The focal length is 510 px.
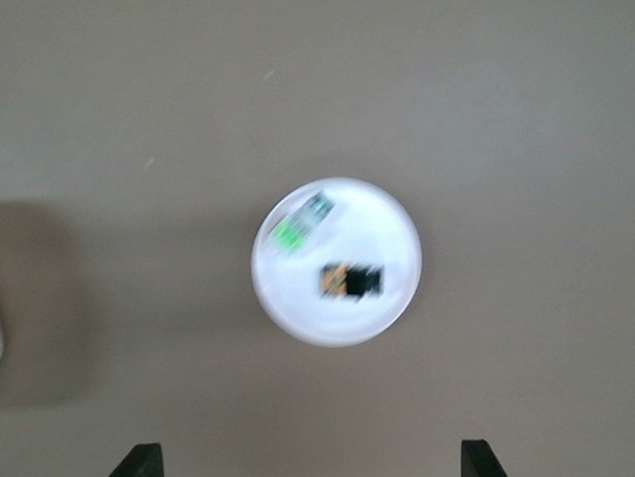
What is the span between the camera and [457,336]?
22.60 inches

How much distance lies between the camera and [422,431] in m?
0.593

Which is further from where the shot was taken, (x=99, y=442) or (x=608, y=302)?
(x=99, y=442)

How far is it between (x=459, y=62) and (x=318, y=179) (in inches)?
7.67

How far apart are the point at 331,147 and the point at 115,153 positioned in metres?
0.244

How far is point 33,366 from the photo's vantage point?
2.082 ft

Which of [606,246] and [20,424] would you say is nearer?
[606,246]

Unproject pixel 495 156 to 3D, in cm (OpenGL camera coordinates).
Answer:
(19.4, 8.9, -54.4)

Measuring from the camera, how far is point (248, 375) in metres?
0.607

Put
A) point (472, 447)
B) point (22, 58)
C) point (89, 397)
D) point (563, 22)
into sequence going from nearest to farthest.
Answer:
point (472, 447), point (563, 22), point (22, 58), point (89, 397)

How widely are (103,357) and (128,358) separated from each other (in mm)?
31

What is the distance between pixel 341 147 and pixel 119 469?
46.5 cm

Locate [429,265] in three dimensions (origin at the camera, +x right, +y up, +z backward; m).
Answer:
(0.127, -0.031, -0.568)

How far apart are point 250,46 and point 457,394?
1.502 ft

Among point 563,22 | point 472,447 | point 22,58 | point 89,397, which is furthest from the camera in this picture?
point 89,397

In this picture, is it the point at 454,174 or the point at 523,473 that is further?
the point at 523,473

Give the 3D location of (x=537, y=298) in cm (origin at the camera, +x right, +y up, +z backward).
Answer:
(25.1, -6.8, -55.9)

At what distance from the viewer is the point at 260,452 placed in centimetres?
61.8

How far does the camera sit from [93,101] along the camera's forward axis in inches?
22.96

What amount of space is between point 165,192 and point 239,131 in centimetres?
11.1

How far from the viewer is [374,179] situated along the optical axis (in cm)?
56.2

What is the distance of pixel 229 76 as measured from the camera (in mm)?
564

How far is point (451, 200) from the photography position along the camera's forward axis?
55.6cm
